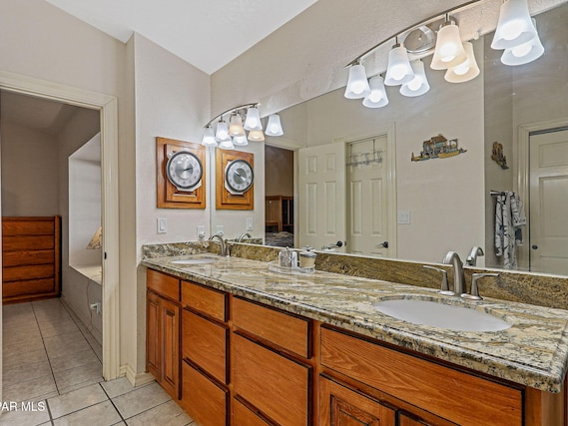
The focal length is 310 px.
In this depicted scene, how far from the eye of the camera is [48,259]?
4.62 metres

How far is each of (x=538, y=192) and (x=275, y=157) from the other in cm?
157

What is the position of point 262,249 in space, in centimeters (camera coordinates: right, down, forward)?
(-16, 27, 225)

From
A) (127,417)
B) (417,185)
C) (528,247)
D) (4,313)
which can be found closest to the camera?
(528,247)

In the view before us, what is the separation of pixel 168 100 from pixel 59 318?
2.94 metres

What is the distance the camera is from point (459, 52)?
4.05 ft

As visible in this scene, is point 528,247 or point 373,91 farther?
point 373,91

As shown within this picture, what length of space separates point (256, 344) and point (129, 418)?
3.82ft

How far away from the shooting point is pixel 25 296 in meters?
4.42

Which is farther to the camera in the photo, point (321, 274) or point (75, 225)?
point (75, 225)

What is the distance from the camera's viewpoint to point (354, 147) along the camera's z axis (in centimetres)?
169

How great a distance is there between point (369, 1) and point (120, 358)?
2855mm

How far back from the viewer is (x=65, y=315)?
149 inches

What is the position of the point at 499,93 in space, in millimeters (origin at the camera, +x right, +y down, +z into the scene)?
(844, -468, 1189)

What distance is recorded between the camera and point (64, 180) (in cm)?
449

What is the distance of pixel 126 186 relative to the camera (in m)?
2.38

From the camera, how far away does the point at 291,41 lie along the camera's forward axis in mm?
2015

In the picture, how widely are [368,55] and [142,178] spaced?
1.73 metres

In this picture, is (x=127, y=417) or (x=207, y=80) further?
(x=207, y=80)

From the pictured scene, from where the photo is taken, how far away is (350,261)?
163 cm

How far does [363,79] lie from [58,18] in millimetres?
2145

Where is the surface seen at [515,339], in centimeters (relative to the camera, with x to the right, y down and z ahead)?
(58, 32, 76)

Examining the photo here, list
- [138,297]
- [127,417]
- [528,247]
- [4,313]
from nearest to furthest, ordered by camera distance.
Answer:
[528,247]
[127,417]
[138,297]
[4,313]
